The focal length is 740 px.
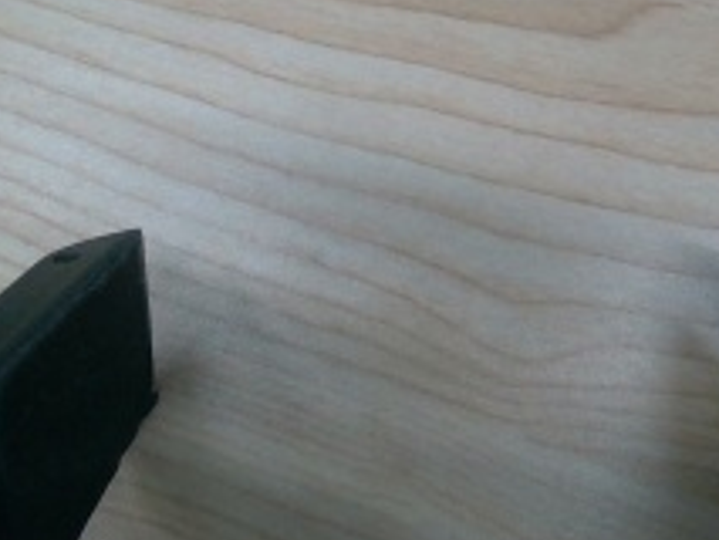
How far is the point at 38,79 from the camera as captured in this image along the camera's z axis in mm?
127

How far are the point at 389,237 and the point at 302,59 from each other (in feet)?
0.13

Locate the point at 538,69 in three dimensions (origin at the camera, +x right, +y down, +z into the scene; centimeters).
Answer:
(3.1, -3.5, 12.5)

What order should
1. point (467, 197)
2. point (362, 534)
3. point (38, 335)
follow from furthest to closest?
1. point (467, 197)
2. point (362, 534)
3. point (38, 335)

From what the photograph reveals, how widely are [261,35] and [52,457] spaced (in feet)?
0.28

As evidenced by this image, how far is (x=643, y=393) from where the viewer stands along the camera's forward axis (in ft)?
0.33

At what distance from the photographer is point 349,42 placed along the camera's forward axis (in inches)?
5.07

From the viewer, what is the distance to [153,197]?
11.6cm

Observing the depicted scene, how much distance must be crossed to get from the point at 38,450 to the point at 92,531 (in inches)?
1.33

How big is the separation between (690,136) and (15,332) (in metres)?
0.10

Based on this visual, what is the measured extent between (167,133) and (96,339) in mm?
54

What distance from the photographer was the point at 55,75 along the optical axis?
127mm

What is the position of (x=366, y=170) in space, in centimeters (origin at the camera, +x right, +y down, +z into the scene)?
(0.1, -1.6, 11.7)

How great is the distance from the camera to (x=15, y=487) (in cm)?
6.3

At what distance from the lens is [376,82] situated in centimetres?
12.5

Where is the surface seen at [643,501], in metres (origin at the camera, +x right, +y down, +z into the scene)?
(0.036, 0.030, 0.095)

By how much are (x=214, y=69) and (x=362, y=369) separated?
60mm

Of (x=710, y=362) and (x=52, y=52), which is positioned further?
(x=52, y=52)

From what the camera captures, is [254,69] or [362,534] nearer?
[362,534]

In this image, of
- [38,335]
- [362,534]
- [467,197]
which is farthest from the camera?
[467,197]

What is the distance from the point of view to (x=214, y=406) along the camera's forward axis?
3.99 inches

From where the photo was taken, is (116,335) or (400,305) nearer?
(116,335)

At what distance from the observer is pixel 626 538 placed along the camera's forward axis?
0.09 metres
